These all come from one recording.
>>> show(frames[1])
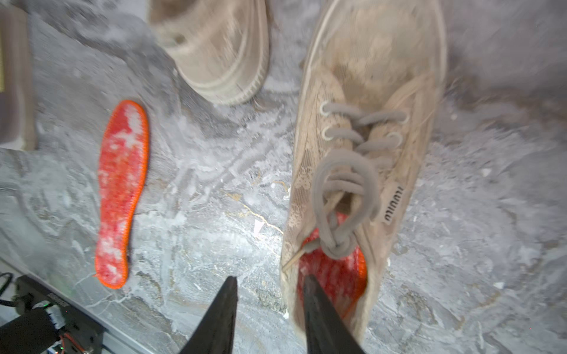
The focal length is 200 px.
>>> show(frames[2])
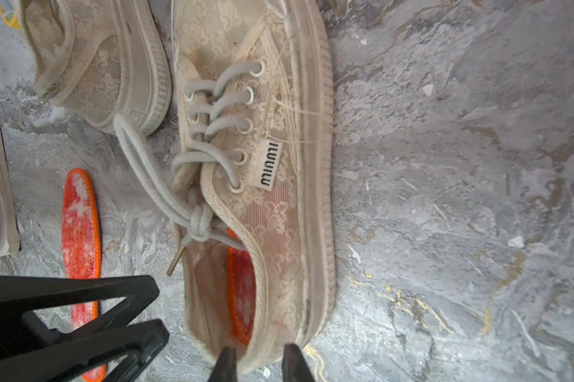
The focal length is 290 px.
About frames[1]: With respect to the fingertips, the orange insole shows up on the left side of the frame.
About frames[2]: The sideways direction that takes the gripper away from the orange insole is right.
